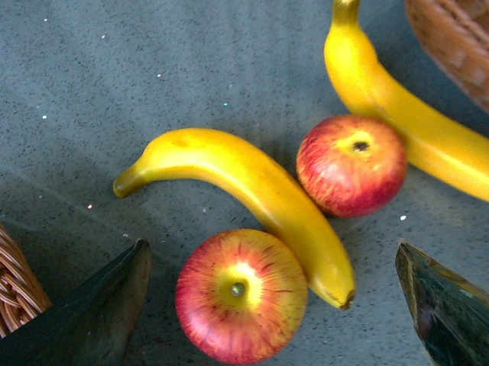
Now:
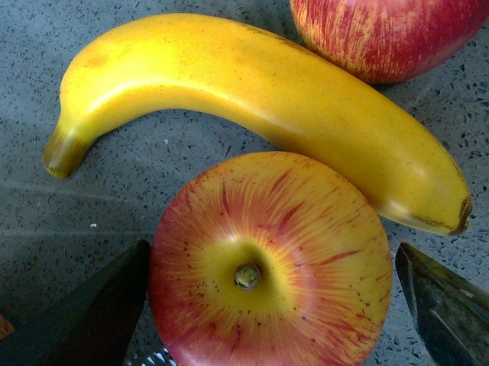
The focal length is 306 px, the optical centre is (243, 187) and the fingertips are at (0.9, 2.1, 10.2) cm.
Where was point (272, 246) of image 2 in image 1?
[255, 277]
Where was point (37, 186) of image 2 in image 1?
[93, 194]
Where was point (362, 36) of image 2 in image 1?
[325, 193]
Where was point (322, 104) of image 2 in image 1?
[296, 217]
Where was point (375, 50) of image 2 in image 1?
[329, 201]
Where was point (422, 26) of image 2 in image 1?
[351, 200]
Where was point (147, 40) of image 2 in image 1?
[216, 145]
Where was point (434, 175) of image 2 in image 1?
[339, 273]
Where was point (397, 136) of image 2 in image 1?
[328, 246]
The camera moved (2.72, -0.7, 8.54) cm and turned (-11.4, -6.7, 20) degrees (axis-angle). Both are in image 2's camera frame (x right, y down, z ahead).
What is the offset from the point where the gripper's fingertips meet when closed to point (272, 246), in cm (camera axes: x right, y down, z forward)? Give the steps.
Same point in image 1: (255, 277)
Lens distortion: small
With the camera's turn undone = (255, 277) rotated by (11.4, 6.7, -20) degrees = (309, 200)
Disparity in y = 200 - 246 = -46 px
Pixels from centre = 200 - 187 = 13 px
Depth = (focal length * move down - pixels from centre * move ahead) / disparity = (306 * (-0.7) - 13 * 8.54) / (-46) = (-214.2 - 111.02) / (-46) = -325.22 / (-46) = 7.1 cm
Right of the camera = (x - centre x) * depth / focal length = (272 - 243) * 7.1 / 306 = 0.7 cm
Down from the camera = (y - centre y) * depth / focal length = (246 - 187) * 7.1 / 306 = 1.4 cm
From the fingertips = (right, down, depth) - fingertips = (0.7, 1.4, 7.1) - (0.9, 2.1, 10.2) = (-0.2, -0.7, -3.1) cm
Would the fingertips close on that exact spot? no
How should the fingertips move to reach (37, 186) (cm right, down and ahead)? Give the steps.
Same point in image 1: (93, 194)
Lens distortion: small
With the camera's turn undone = (93, 194) rotated by (11.4, 6.7, -20) degrees = (135, 178)
Disparity in x = 135 - 37 = 98 px
Pixels from centre = 135 - 243 = -108 px
Depth = (focal length * move right - pixels from centre * move ahead) / disparity = (306 * 2.72 - (-108) * 8.54) / 98 = (832.32 - (-922.32)) / 98 = 1754.64 / 98 = 17.9 cm
Right of the camera ~ -12.2 cm
Down from the camera ~ -0.1 cm
From the fingertips = (right, down, depth) - fingertips = (-12.2, -0.1, 17.9) - (0.9, 2.1, 10.2) = (-13.1, -2.2, 7.7) cm
Would the fingertips close on that exact spot? no
